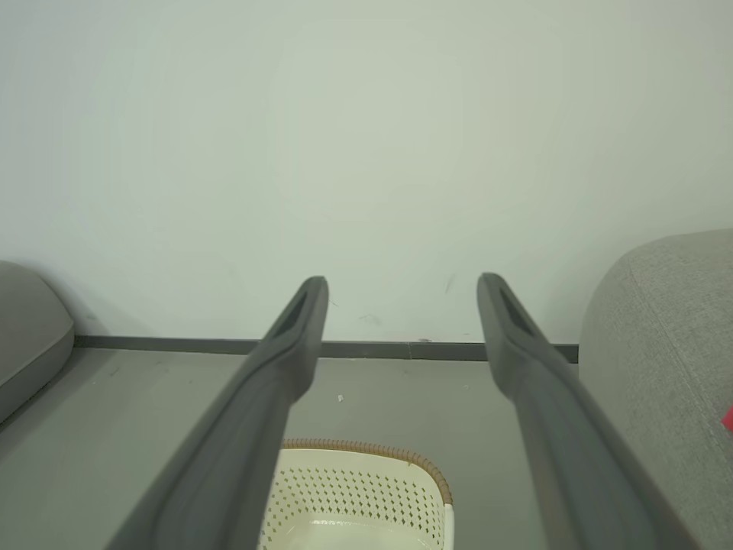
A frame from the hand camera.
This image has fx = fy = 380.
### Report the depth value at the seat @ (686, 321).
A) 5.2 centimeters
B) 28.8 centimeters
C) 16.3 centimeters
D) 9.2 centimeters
B

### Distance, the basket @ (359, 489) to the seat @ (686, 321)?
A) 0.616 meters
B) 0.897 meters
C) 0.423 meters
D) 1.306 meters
C

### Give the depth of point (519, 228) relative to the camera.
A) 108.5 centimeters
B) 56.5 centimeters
B

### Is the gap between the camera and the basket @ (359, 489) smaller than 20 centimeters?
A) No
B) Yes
A

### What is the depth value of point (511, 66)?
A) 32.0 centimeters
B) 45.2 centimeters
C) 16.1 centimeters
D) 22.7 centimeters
B

